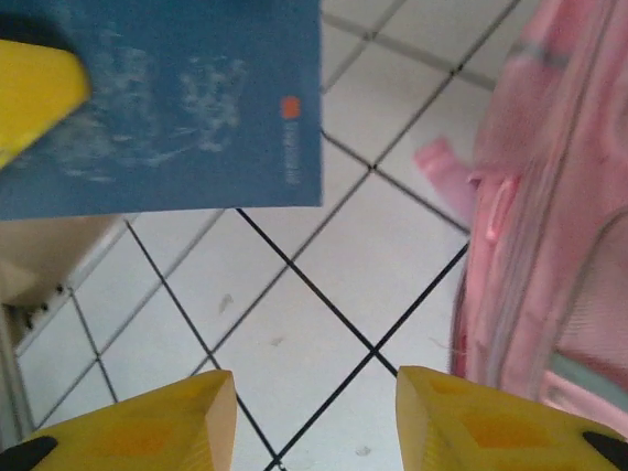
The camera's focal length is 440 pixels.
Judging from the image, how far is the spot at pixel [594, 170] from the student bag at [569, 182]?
1.2cm.
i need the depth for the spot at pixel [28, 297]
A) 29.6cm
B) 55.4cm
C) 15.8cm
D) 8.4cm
B)
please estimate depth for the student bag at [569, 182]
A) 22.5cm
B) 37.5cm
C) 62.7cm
A)
